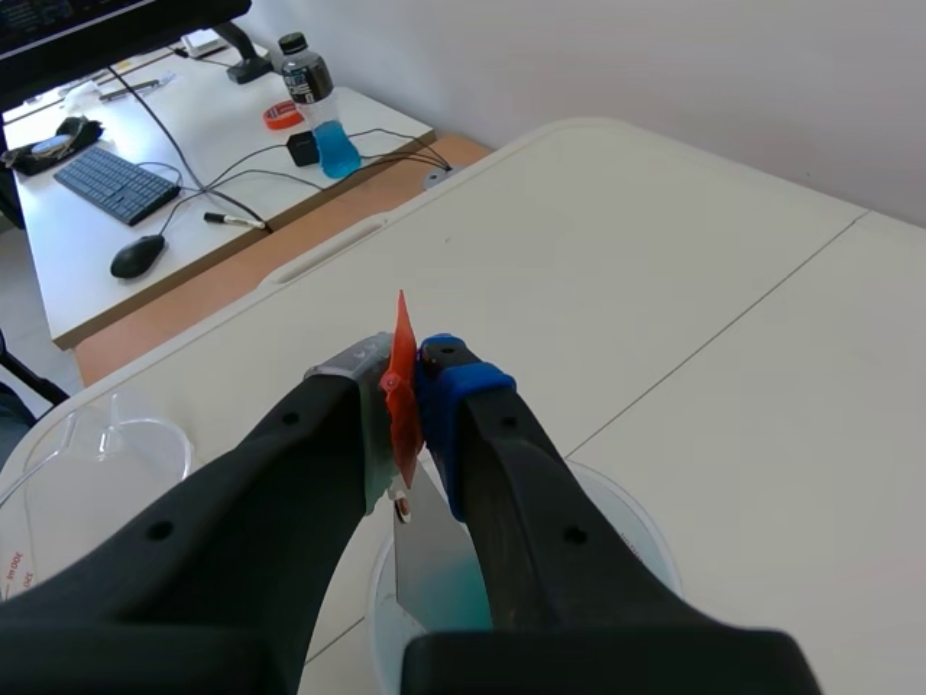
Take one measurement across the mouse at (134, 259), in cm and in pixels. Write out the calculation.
True size ≈ 9.5 cm
Endpoints: (112, 274), (164, 240)
Apparent size = √((164 - 112)² + (274 - 240)²) = 62 px
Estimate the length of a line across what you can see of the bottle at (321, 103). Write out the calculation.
True size ≈ 6.0 cm
Endpoints: (300, 112), (335, 98)
Apparent size = √((335 - 300)² + (112 - 98)²) = 38 px
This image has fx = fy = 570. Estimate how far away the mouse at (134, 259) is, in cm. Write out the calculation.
Depth = focal length · true size / apparent size = 570 · 9.5 / 62 = 87.3 cm
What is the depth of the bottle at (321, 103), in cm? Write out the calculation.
Depth = focal length · true size / apparent size = 570 · 6.0 / 38 = 90.0 cm
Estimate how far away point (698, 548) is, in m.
0.256
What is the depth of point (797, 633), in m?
0.226
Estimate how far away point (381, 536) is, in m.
0.290
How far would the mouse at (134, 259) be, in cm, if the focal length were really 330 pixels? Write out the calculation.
Depth = focal length · true size / apparent size = 330 · 9.5 / 62 = 50.6 cm
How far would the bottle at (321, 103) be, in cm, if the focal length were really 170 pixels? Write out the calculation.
Depth = focal length · true size / apparent size = 170 · 6.0 / 38 = 26.8 cm
